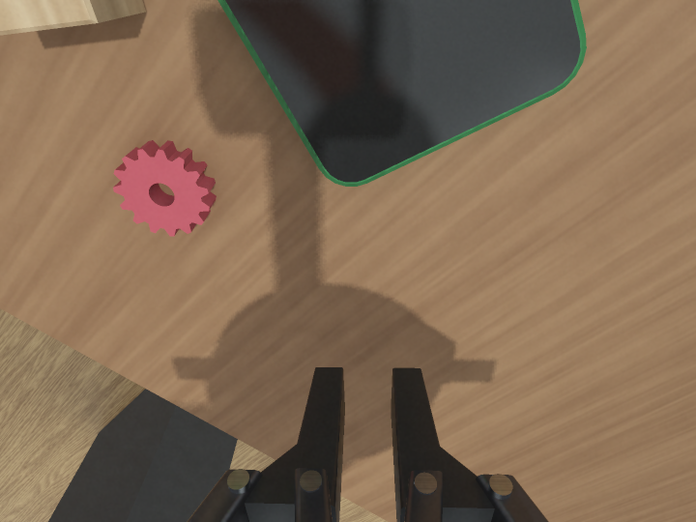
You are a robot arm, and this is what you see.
The distance of the spot at pixel 314,331 from the gear at 170,173 is about 0.07 metres.
Looking through the camera, the spot at pixel 314,331 is about 0.17 metres away.
Seen from the camera, the gear at 170,173 lies at a depth of 0.13 metres.
The spot at pixel 91,423 and the spot at pixel 356,234 differ in depth, and the closer of them is the spot at pixel 356,234.
The picture puts the spot at pixel 634,310 at a depth of 0.16 metres.
